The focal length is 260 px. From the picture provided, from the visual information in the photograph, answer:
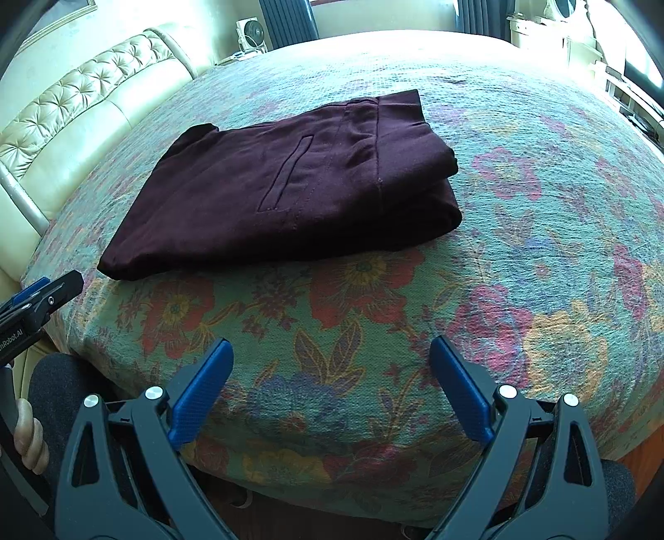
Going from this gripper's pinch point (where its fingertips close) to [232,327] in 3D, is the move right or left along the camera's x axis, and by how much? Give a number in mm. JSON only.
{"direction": "left", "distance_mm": 64}

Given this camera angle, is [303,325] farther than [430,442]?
Yes

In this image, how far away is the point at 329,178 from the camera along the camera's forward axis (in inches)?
5.69

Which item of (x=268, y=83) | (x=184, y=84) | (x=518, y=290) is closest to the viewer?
(x=518, y=290)

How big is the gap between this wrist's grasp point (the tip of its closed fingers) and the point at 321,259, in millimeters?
58

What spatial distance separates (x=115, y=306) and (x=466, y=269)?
0.303 meters

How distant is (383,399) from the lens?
0.113m

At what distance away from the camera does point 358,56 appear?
0.479 metres

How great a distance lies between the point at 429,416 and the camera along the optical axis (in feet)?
0.337

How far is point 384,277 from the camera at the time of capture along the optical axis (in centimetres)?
15.1

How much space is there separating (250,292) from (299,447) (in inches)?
4.03

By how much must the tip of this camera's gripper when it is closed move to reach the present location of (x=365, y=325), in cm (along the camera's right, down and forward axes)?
(1.8, -0.5, 0.9)

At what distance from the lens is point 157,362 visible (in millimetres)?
146

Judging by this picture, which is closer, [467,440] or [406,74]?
[467,440]

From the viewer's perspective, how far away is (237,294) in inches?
6.55

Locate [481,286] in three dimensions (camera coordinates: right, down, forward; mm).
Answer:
(90, 11, 133)

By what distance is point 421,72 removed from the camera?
1.131 ft

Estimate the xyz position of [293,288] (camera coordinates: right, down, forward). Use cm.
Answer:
(-2.4, 1.2, 16.0)

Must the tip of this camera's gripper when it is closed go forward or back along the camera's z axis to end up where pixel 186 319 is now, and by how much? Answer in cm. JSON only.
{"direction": "forward", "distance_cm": 3.3}

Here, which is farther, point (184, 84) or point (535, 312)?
point (184, 84)

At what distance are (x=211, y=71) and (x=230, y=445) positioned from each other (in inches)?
71.23

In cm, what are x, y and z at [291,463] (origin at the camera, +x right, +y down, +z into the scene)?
(-2.0, 10.2, 10.5)

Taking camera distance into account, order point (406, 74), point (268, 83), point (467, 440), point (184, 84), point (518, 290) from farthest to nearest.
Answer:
point (184, 84)
point (268, 83)
point (406, 74)
point (518, 290)
point (467, 440)

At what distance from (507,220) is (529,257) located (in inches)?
1.35

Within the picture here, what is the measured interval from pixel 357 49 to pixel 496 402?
0.860m

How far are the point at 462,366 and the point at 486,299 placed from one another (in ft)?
0.204

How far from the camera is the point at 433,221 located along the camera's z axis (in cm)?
14.3
